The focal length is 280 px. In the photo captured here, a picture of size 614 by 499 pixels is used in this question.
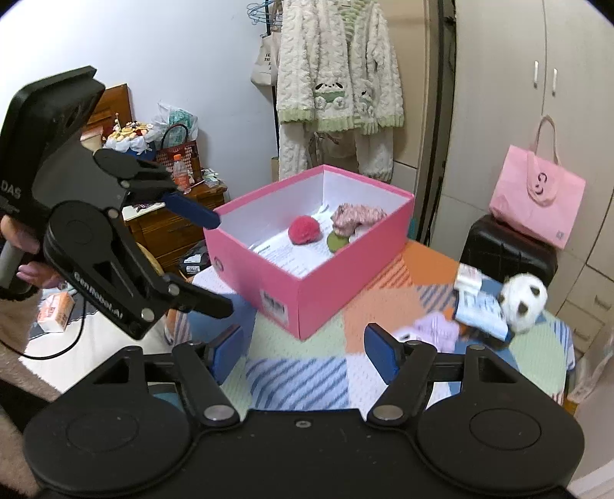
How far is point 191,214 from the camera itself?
22.0 cm

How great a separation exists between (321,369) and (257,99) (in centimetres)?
150.3

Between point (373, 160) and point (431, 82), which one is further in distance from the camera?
point (373, 160)

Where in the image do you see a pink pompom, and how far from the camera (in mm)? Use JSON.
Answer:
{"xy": [304, 229], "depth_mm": 501}

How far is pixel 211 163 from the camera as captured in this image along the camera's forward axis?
56.41 inches

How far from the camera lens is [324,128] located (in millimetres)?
966

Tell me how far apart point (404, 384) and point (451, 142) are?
1.139m

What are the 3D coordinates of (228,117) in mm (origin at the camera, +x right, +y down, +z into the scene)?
(-391, -793, 1343)

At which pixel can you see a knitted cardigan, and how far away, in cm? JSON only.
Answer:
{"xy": [337, 65], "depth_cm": 83.8}

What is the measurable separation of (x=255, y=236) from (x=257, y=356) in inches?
9.07

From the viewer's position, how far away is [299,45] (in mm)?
755

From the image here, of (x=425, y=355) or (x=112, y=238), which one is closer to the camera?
(x=425, y=355)

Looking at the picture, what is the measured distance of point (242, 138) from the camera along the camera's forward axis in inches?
57.31

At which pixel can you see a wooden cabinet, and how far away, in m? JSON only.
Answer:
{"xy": [169, 229], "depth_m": 1.099}

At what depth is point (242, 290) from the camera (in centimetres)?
39.6

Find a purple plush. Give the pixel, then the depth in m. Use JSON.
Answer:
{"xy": [436, 325], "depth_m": 0.311}

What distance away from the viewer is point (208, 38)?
1.017m

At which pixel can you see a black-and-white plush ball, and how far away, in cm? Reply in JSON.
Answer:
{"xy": [525, 301], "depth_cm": 30.1}

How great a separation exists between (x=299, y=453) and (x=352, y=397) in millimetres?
273

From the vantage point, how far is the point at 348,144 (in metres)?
1.391

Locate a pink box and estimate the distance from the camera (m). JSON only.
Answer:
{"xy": [307, 291], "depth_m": 0.306}

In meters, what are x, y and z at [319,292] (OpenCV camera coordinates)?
(0.020, 0.030, 0.328)
